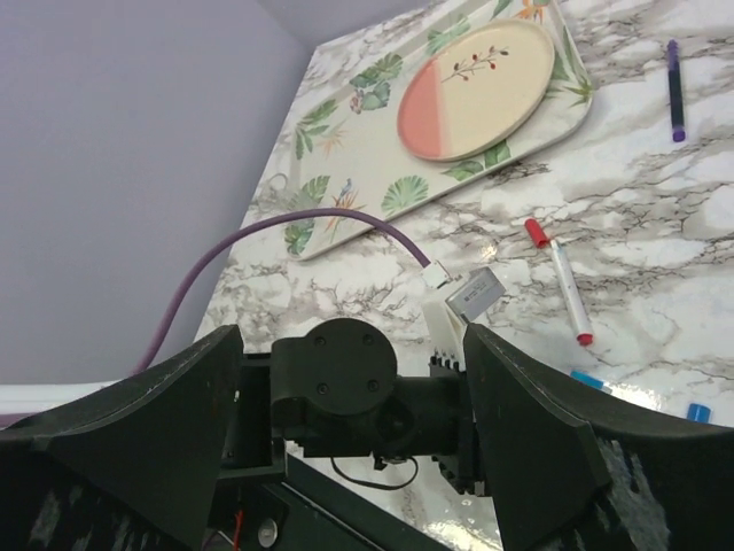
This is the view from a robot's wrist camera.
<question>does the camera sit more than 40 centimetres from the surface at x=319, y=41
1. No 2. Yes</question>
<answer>2.</answer>
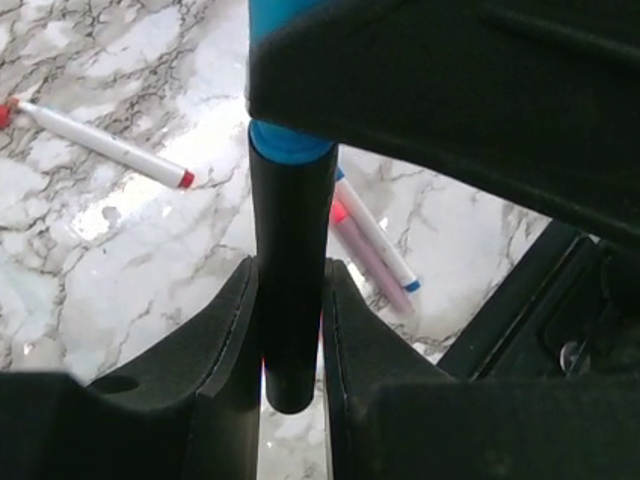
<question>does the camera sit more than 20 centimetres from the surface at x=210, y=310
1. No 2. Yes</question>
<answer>1.</answer>
